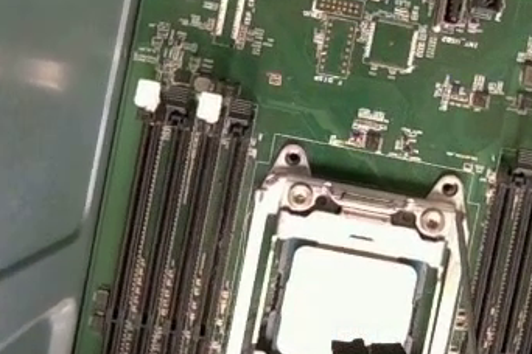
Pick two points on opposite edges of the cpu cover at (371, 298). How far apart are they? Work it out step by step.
True span ≈ 8.1 cm
Edge pixels: (240, 274), (465, 316)
Span in pixels = √((465 − 240)² + (316 − 274)²) = 229 px
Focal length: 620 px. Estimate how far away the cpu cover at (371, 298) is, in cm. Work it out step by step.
Distance = focal length × true span ÷ span in pixels = 620 × 8.1 ÷ 229 = 21.9 cm
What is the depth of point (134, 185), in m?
0.210
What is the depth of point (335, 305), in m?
0.208
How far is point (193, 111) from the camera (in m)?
0.206
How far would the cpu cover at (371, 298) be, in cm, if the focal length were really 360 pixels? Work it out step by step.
Distance = focal length × true span ÷ span in pixels = 360 × 8.1 ÷ 229 = 12.7 cm
